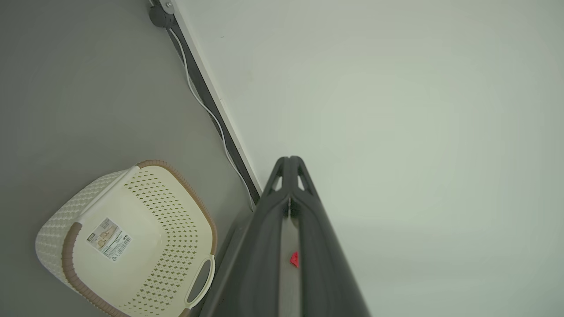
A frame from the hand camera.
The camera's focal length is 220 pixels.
The spot at (285,48) or the spot at (231,187), which one's closer? Return JSON.
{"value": "spot at (285,48)"}
The spot at (137,107) or the spot at (404,196), which one's closer? Return JSON.
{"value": "spot at (137,107)"}
Please report the distance between the lens and the spot at (157,254). (Unit: mm) Return JSON.
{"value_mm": 476}
What's the camera's distance to the spot at (467,52)? (Unit: mm) Return JSON.
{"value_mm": 467}
